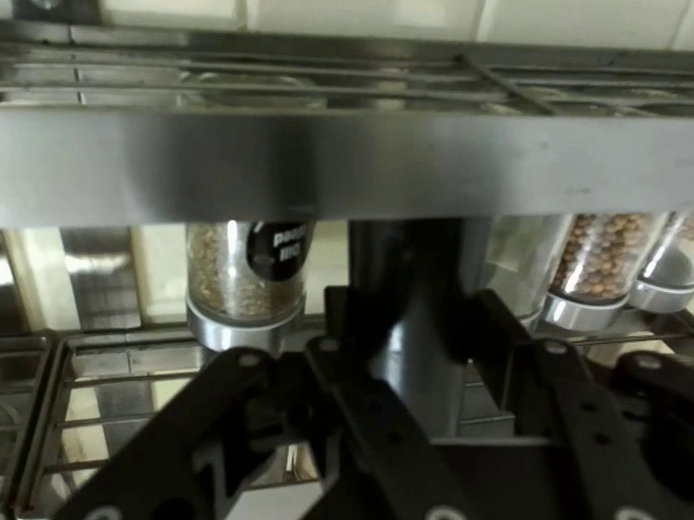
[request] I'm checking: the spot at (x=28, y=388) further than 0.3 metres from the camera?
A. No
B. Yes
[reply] A. No
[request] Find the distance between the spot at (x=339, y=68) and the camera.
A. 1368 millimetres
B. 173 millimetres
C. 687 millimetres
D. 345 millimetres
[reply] B. 173 millimetres
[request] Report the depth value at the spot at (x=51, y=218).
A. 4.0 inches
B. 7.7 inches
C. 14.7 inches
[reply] A. 4.0 inches
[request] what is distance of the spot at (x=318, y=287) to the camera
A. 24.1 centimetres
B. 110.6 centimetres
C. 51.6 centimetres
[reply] A. 24.1 centimetres
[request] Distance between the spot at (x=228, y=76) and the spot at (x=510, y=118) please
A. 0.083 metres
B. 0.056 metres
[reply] A. 0.083 metres
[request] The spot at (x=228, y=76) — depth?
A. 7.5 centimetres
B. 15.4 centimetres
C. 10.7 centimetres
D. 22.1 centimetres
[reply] B. 15.4 centimetres
